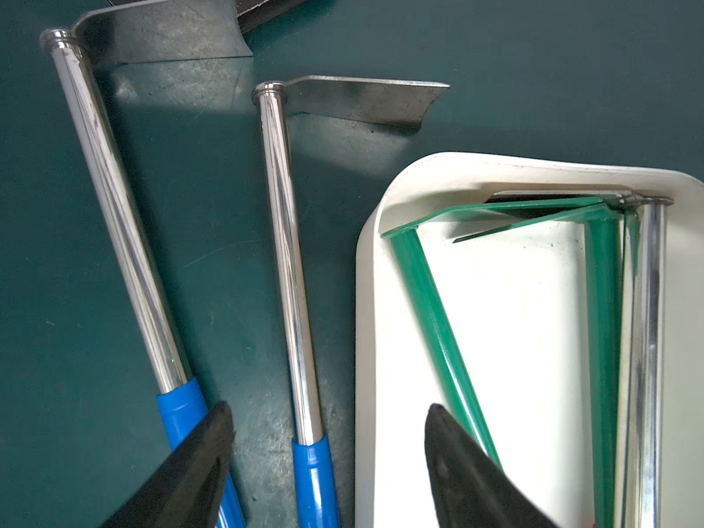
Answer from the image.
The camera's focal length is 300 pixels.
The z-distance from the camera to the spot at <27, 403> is 7.2 in.
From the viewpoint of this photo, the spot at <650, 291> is 8.6 in away.
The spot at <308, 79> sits 7.9 in from the camera.
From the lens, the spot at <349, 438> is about 8.8 in away.
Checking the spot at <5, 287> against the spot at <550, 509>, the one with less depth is the spot at <5, 287>.
